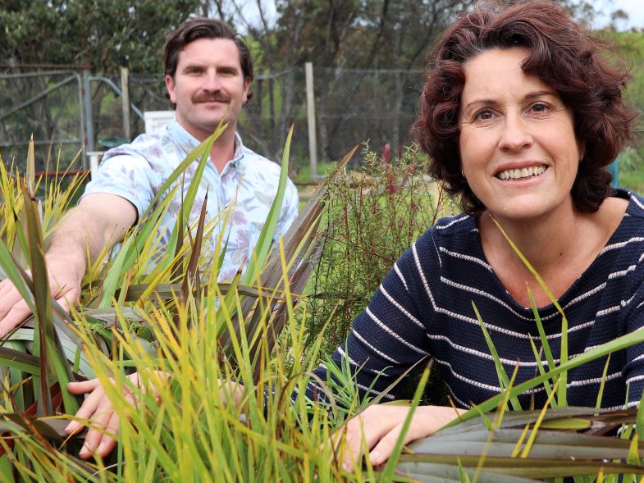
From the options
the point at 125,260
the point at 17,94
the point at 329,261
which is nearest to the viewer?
the point at 125,260

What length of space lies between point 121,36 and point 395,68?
26.2ft

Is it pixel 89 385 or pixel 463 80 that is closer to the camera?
pixel 89 385

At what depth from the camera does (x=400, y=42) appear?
20704 mm

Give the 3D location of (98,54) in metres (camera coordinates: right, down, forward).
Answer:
(-4.27, -3.59, 15.08)

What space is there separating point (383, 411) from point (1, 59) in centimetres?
1587

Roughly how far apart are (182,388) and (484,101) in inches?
42.3

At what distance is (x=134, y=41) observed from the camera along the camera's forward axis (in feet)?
49.2

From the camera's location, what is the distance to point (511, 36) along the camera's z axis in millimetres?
1566

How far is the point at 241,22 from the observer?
19.9m

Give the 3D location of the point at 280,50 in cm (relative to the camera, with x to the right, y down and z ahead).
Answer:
(-107, -500, 2027)

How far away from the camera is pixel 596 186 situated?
1.66 meters

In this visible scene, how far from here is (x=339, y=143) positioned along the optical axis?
14663mm

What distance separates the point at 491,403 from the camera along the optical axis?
2.51 ft

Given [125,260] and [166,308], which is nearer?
[166,308]

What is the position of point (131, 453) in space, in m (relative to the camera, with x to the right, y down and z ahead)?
(-0.17, 0.19, 0.72)

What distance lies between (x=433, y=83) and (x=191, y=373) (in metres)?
1.14

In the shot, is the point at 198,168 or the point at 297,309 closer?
the point at 198,168

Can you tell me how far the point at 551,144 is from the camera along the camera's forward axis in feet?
5.00

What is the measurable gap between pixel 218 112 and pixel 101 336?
2.20 metres

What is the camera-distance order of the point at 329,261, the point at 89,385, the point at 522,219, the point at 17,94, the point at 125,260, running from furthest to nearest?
the point at 17,94, the point at 329,261, the point at 522,219, the point at 125,260, the point at 89,385

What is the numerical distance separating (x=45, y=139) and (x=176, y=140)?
11.0 metres

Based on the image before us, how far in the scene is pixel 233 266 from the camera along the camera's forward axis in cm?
255
